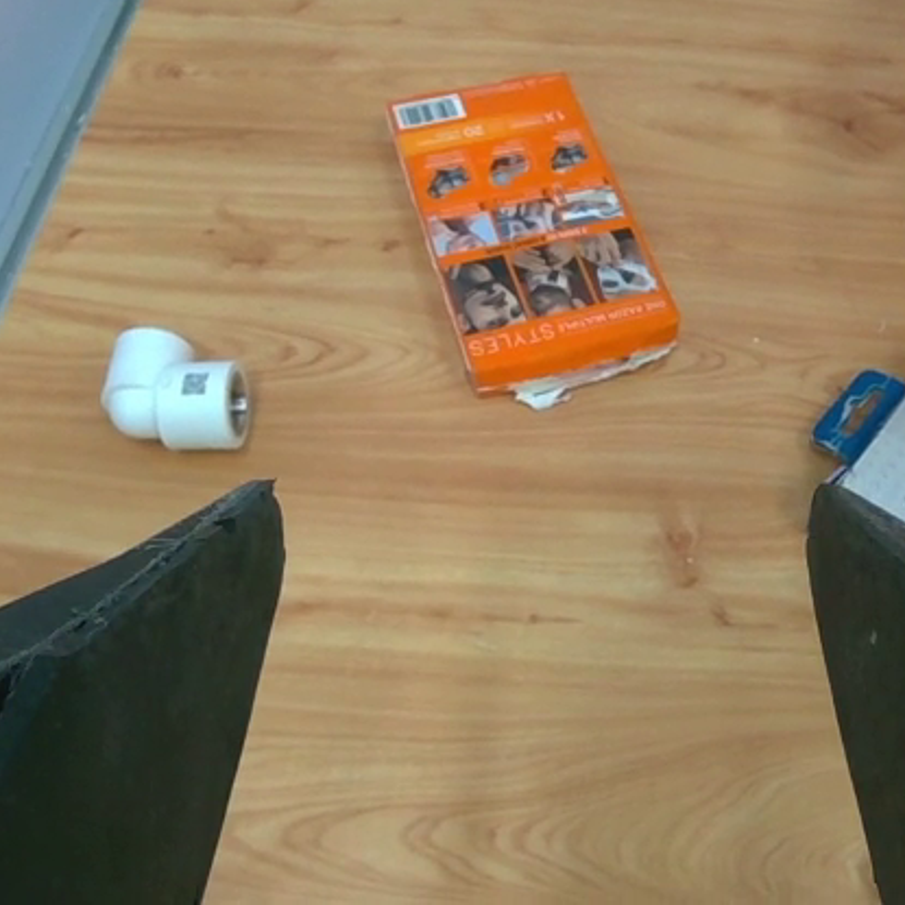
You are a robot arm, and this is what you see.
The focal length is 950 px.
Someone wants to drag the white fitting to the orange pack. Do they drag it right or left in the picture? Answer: Right
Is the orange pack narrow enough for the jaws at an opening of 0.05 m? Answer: No
